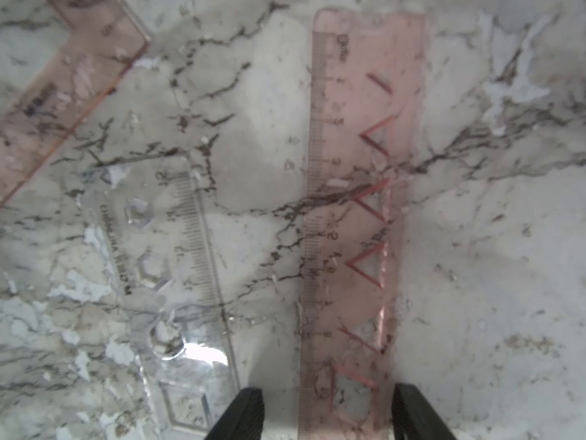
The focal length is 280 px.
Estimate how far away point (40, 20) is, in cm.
7.5
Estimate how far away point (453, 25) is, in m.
0.07
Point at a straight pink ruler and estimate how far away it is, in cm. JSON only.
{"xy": [364, 168], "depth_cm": 8.2}
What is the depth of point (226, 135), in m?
0.08
